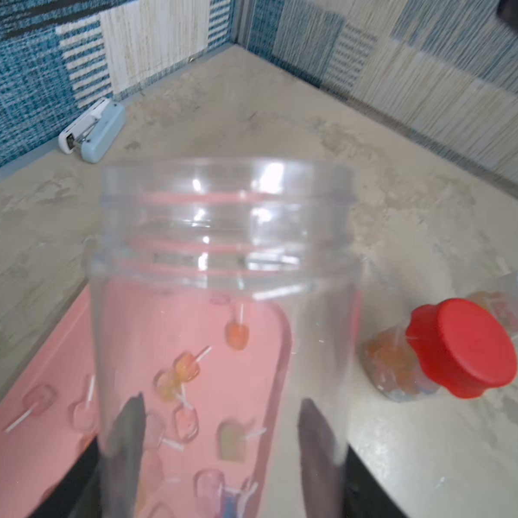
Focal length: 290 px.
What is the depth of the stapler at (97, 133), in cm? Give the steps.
Physical span ≈ 5.3 cm
Edges: (80, 116), (109, 145)
Span in the image = √((109 - 80)² + (145 - 116)²) = 41 px
Distance = focal length · physical span / span in the image = 290 · 5.3 / 41 = 37.5 cm
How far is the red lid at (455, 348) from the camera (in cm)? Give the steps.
Physical span ≈ 7.0 cm
Edges: (421, 366), (501, 326)
Span in the image = √((501 - 421)² + (366 - 326)²) = 89 px
Distance = focal length · physical span / span in the image = 290 · 7.0 / 89 = 22.8 cm
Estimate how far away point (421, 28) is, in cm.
47.2
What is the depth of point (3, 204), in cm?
34.1
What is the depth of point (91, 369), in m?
0.262
